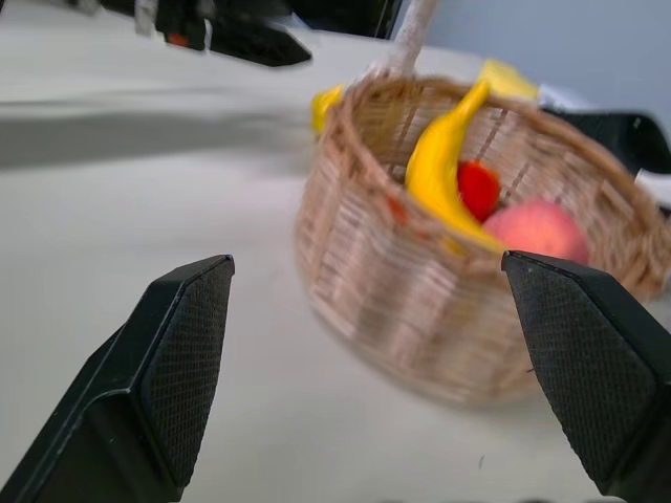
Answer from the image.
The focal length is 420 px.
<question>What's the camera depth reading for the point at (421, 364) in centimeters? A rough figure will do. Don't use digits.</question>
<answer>Twenty-one centimetres.</answer>
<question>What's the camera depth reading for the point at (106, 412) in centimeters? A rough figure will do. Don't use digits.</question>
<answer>Six centimetres.</answer>
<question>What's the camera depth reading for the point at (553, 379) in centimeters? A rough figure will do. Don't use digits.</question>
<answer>Eight centimetres.</answer>
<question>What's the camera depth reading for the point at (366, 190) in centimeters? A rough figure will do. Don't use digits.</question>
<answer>Eighteen centimetres.</answer>
